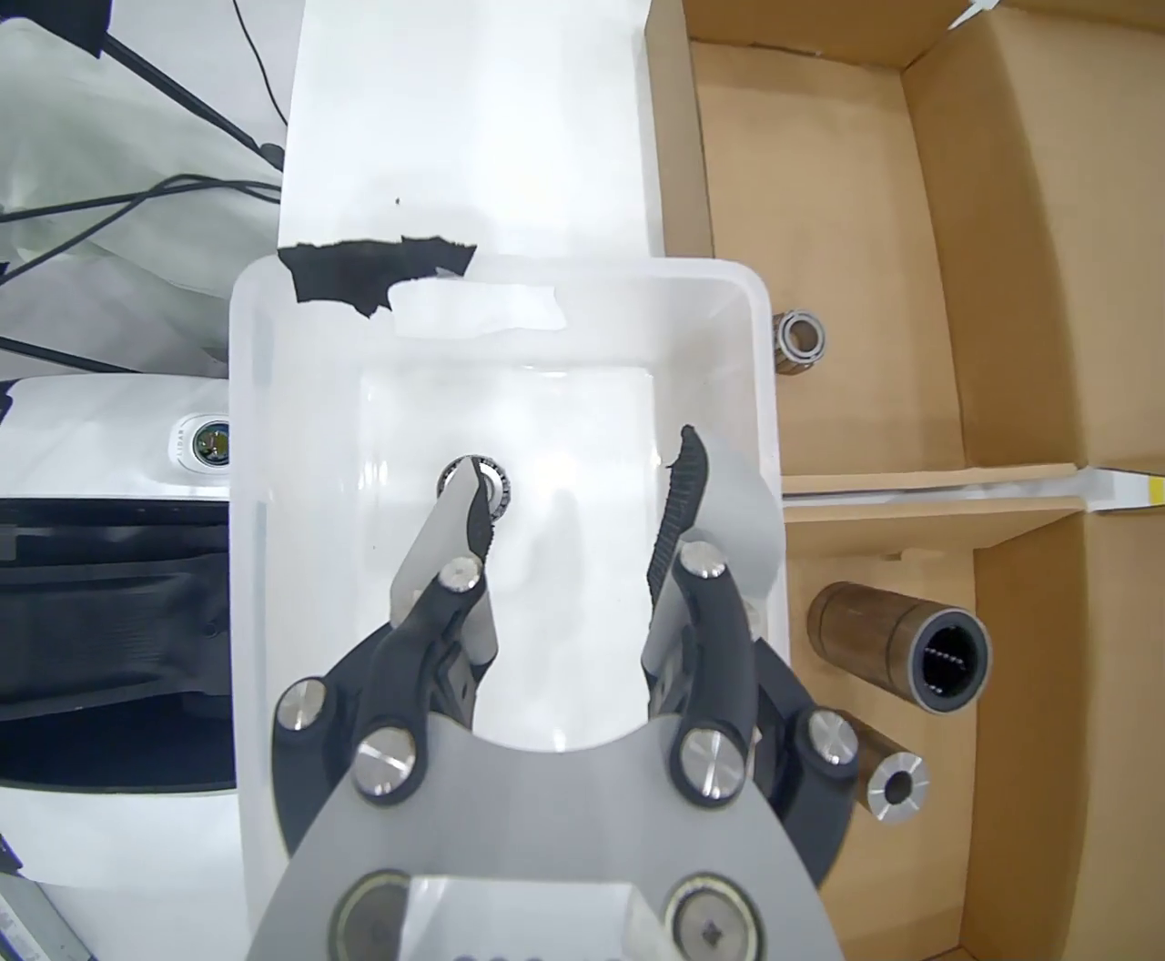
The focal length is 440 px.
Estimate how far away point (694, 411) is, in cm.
21.6
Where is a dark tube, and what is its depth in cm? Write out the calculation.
Location: (895, 650)
Edge pixels: (877, 687), (920, 599)
Size in pixels = √((920 - 877)² + (687 - 599)²) = 98 px
Actual size ≈ 4.7 cm
Depth = focal length · actual size / size in pixels = 440 · 4.7 / 98 = 21.1 cm
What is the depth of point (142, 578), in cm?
47.5
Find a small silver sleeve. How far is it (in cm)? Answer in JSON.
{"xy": [895, 782], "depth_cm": 20.4}
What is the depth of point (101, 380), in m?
0.447
